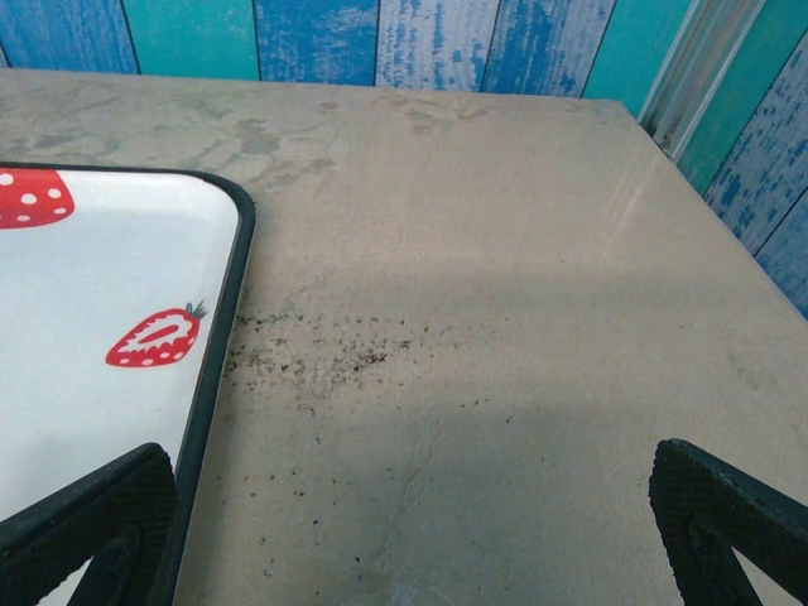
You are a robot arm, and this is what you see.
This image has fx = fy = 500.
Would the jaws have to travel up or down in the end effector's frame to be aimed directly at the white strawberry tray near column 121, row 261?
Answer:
down
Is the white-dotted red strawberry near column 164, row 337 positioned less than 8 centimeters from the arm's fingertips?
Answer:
no
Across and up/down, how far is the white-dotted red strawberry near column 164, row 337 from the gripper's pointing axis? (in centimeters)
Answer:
10.7 centimeters left, then 4.0 centimeters down
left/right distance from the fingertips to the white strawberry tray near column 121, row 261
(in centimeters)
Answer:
14.2 centimeters left
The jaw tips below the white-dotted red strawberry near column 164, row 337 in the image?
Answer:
yes
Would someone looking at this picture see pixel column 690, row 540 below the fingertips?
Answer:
yes
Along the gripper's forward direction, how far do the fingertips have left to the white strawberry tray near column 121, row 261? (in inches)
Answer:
5.9 inches
